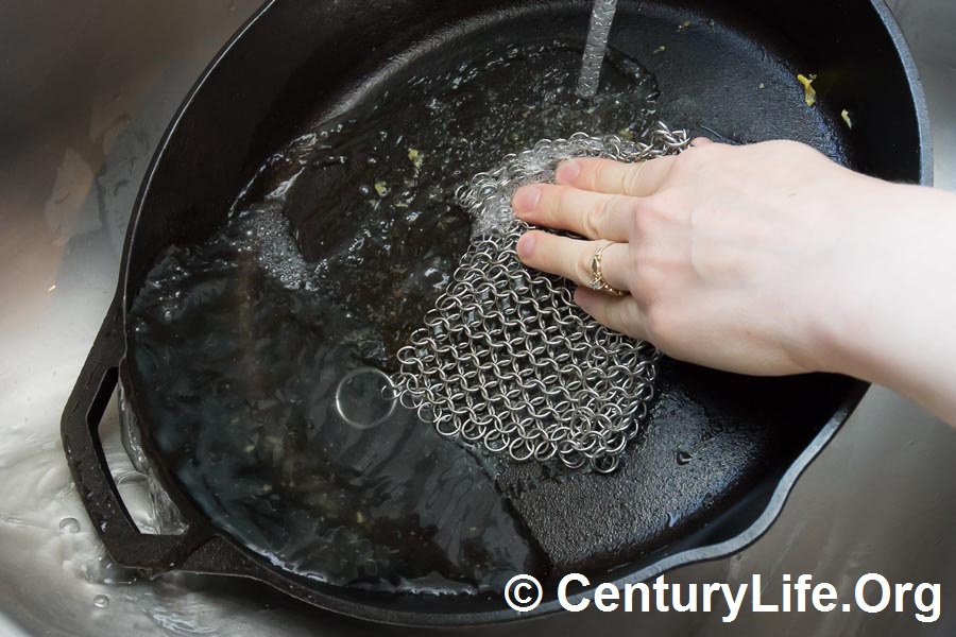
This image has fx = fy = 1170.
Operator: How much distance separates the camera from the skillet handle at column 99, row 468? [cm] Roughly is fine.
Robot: 56 centimeters
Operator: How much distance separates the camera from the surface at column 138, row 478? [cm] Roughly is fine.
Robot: 62 centimeters
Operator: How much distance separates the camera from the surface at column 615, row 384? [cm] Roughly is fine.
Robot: 59 centimeters
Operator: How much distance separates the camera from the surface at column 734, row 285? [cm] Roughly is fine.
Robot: 50 centimeters
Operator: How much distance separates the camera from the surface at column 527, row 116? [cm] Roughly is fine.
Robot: 64 centimeters
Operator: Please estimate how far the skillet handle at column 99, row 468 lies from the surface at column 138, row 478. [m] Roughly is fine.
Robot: 0.06 meters
